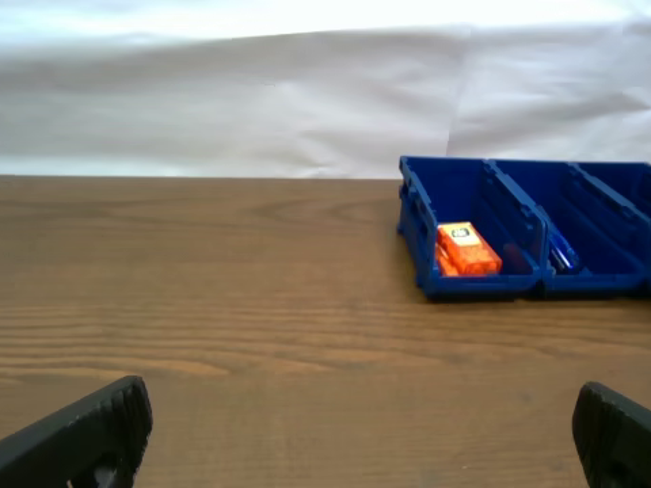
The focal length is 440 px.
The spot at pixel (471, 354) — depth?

34.0 centimeters

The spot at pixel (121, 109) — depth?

57.2 centimeters

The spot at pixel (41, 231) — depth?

48.6 centimeters

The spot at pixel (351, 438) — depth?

27.7 centimeters

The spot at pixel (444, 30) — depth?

52.0 centimeters

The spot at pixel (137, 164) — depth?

61.1 centimeters

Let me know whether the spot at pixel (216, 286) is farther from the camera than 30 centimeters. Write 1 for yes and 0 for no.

1

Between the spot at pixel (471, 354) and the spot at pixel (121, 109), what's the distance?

51.0 centimeters

